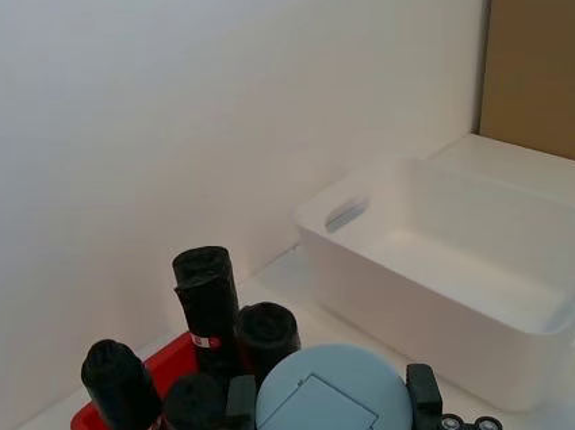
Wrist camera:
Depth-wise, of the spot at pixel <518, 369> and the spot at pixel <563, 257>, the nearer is the spot at pixel <518, 369>.
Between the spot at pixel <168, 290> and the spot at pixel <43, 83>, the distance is 24.8cm.
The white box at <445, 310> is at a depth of 44.3cm.
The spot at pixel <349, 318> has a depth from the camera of 56.0cm.
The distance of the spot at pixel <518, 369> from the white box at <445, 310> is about 7.3cm.
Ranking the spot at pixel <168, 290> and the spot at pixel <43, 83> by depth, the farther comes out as the spot at pixel <168, 290>.
